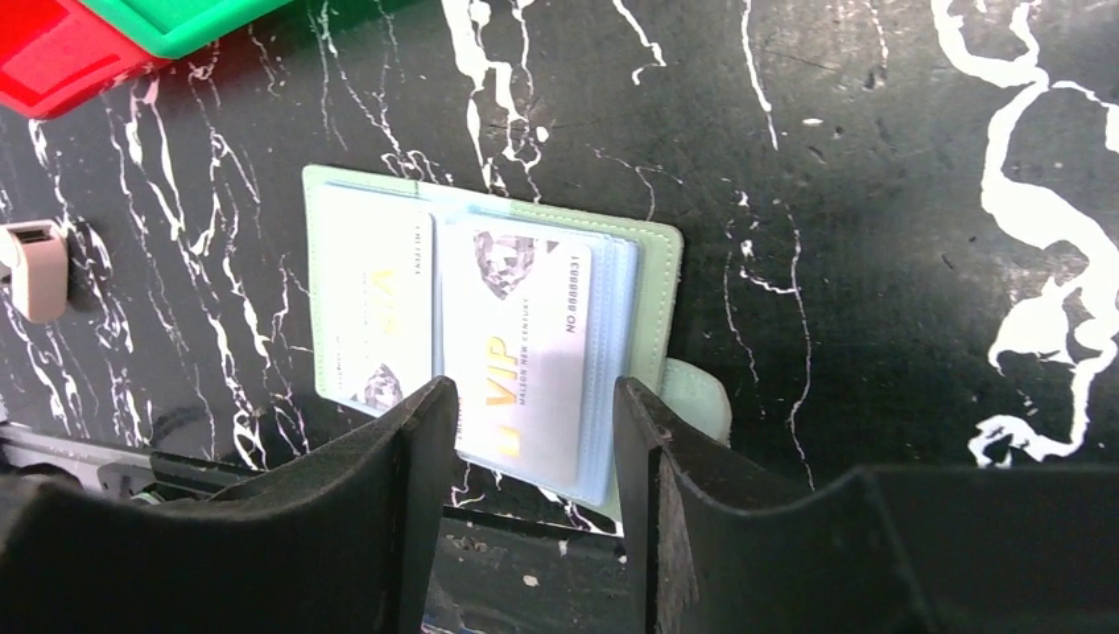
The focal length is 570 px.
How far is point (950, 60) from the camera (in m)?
0.128
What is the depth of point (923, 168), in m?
0.136
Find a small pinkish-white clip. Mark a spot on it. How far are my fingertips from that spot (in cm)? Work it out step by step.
Where the fingertips would meet: at (530, 390), depth ~ 14.9 cm
Small pinkish-white clip: at (33, 241), depth ~ 35.1 cm
Forward = object depth - fingertip depth = 35.1 - 14.9 = 20.2 cm
Right of the fingertips ~ -31.9 cm
Down from the fingertips ~ -6.8 cm
Straight-line distance = sqrt(forward**2 + right**2 + down**2) = sqrt(20.2**2 + (-31.9)**2 + (-6.8)**2) = 38.4 cm
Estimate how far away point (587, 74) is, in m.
0.169
